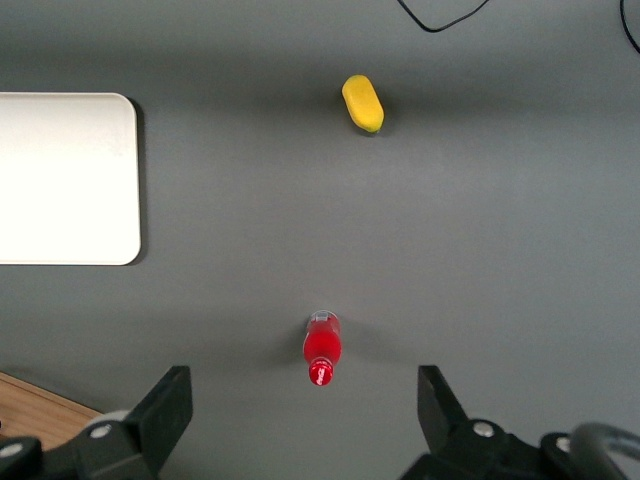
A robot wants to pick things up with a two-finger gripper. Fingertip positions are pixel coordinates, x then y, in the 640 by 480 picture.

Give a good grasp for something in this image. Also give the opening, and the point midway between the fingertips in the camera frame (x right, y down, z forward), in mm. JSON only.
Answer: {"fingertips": [[343, 117], [380, 97]], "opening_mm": 63, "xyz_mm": [55, -198, 574]}

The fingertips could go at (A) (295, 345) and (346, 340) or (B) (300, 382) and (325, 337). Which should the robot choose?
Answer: B

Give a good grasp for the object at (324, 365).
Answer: [[301, 362], [341, 363]]

